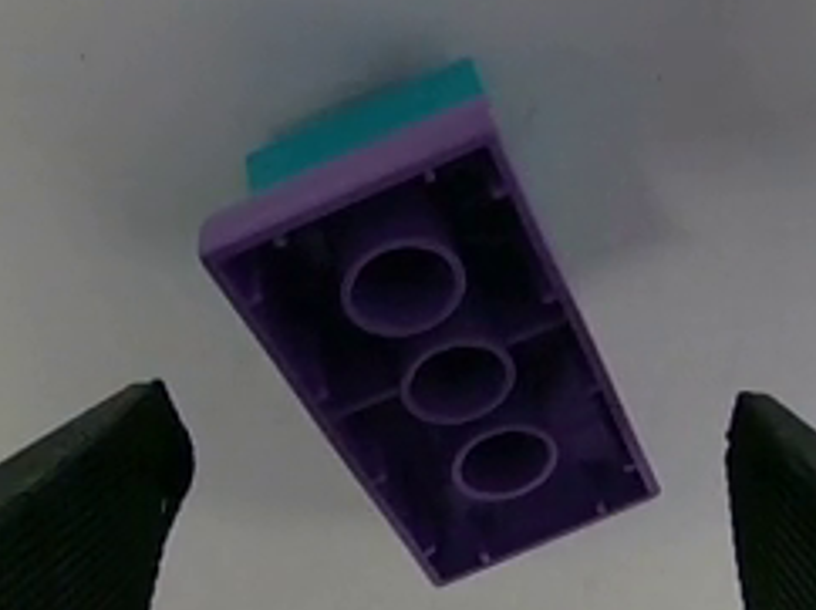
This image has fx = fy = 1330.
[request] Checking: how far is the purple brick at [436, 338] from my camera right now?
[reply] 14.9 centimeters.
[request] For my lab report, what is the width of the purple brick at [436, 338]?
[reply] 3.3 centimeters.
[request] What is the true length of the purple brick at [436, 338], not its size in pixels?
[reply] 6.2 centimeters.
